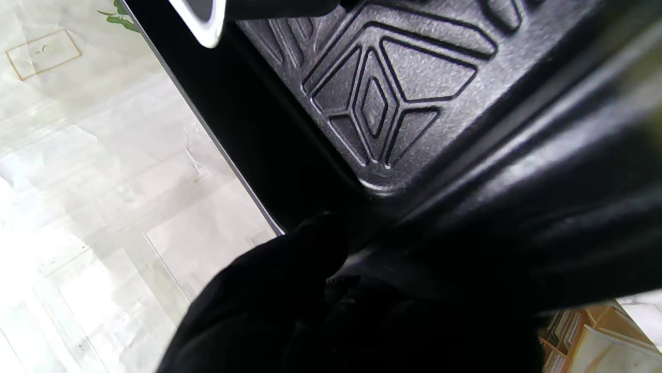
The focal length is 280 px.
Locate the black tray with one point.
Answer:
(392, 94)

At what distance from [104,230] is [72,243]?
55mm

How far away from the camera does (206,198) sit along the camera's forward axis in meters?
0.569

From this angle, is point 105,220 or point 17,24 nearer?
point 105,220

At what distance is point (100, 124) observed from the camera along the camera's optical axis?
0.579 m

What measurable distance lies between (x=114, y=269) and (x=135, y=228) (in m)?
0.079

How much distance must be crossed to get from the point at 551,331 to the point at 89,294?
0.960 m

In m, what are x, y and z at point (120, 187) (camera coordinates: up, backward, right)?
(0.022, -0.549, -0.401)

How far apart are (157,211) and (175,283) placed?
0.464 feet

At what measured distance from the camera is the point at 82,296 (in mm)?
490

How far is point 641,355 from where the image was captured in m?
0.670

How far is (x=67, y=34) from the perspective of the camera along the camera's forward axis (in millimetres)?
626

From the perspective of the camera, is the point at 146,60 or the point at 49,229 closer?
the point at 49,229

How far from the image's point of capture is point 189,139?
599mm

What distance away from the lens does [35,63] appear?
1.962 ft

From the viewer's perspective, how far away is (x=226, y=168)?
0.592m

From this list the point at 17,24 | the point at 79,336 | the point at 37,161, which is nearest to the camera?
the point at 79,336

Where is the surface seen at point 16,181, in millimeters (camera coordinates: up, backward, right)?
(33, -526, -585)
